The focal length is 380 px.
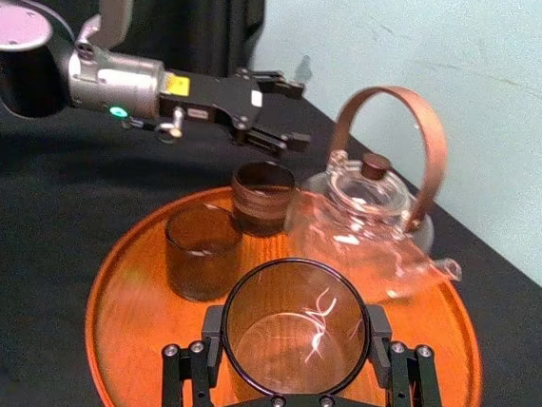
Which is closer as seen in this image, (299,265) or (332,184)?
(299,265)

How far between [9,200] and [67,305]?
0.583 ft

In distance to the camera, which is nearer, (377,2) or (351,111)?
(351,111)

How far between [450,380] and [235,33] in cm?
92.4

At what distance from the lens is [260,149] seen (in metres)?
0.37

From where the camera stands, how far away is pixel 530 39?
0.39 metres

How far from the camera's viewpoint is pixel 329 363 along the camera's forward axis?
0.621 feet

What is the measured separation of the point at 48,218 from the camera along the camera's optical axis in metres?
0.40

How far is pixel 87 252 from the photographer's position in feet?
1.20

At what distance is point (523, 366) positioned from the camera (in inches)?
12.50

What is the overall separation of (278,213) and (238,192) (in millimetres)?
47

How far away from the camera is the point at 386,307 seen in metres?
0.35

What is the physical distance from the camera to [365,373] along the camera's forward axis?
292 millimetres

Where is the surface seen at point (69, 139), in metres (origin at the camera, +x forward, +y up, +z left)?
(0.540, 0.092, 0.287)

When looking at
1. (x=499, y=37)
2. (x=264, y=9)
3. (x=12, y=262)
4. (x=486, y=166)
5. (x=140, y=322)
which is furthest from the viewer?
(x=264, y=9)

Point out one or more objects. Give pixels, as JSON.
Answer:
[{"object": "glass", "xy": [295, 352]}]

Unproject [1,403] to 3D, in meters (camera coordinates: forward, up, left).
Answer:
(0.248, -0.131, 0.176)

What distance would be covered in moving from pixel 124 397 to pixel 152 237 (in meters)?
0.17
